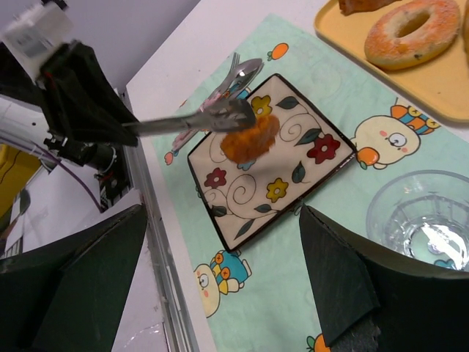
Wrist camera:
gap fingertips the bread located at <249, 137> = 0.197 m.
